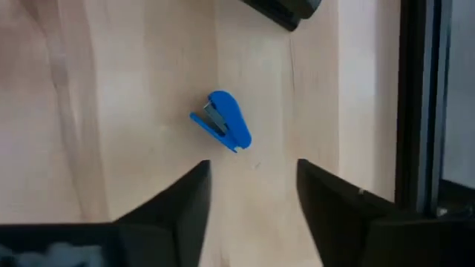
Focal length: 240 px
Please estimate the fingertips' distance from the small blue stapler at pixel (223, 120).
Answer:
approx. 4.9 centimeters
